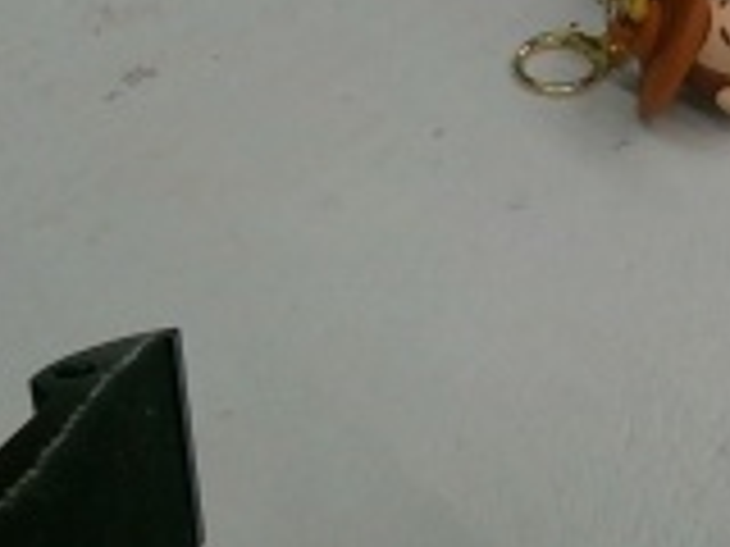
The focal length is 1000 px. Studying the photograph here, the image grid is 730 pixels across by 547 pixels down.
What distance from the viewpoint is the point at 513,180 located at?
0.228 m

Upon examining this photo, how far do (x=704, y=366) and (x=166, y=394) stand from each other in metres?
0.122

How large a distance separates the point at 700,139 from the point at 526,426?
94 millimetres

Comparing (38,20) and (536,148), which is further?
(38,20)

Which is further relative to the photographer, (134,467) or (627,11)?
(627,11)

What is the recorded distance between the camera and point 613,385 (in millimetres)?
185

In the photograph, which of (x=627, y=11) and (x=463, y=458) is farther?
(x=627, y=11)

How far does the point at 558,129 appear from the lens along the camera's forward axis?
0.239 metres

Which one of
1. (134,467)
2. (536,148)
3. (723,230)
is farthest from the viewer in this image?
(536,148)

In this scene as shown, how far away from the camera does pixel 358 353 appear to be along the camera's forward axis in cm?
19.8

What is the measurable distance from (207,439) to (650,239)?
101 millimetres

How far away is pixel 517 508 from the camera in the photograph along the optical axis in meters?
0.170

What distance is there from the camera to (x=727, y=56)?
8.83 inches

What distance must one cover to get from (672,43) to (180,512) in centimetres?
17.0

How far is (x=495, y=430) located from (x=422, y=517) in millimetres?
22

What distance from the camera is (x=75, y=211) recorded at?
0.237 m

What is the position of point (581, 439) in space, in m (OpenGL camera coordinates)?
(0.040, -0.031, -0.178)

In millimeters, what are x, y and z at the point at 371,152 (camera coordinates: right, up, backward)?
(2, 28, -240)

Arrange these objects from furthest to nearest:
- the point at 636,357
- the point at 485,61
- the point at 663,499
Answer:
the point at 485,61
the point at 636,357
the point at 663,499

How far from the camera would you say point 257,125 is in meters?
0.252

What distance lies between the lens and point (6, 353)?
20.9 centimetres

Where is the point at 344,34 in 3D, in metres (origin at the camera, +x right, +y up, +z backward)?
(-0.004, 0.064, -0.276)

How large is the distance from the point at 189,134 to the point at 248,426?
91mm
